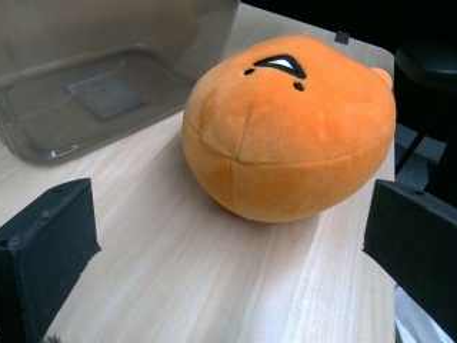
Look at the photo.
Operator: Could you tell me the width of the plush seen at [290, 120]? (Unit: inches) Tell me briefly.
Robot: Measured across, the plush seen at [290, 120] comes to 4.3 inches.
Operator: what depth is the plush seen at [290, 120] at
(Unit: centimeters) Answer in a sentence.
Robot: Seen from the camera, the plush seen at [290, 120] lies at a depth of 14.6 centimeters.
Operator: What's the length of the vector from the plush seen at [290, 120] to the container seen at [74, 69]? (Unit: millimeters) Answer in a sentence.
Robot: The actual distance between the plush seen at [290, 120] and the container seen at [74, 69] is close to 131 millimeters.
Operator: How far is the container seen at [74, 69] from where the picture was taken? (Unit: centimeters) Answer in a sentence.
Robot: The container seen at [74, 69] lies at roughly 18.7 centimeters from the camera.
